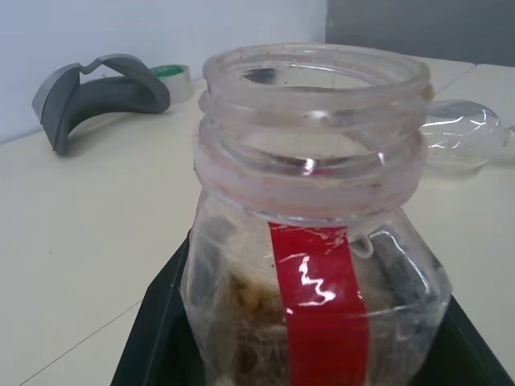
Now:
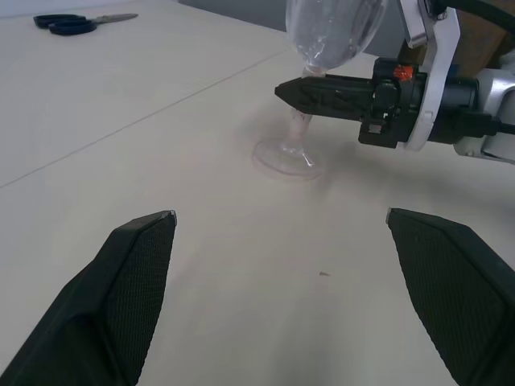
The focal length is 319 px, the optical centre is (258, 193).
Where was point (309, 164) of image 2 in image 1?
out of view
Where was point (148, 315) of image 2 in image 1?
on the gripper
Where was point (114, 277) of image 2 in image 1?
on the gripper
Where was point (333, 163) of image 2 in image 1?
out of view
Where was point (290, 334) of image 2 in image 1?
out of view
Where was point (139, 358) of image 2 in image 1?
on the gripper
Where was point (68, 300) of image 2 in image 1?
on the gripper
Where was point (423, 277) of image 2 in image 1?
on the gripper
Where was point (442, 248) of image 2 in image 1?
on the gripper
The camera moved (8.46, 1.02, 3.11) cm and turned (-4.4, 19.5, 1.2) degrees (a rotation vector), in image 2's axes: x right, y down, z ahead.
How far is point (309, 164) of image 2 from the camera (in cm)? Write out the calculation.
In image 1: out of view, so can't triangulate
Estimated depth ≈ 28.9 cm
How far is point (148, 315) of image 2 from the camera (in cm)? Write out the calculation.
In image 1: it moves with the camera, so can't triangulate
Estimated depth ≈ 7.7 cm
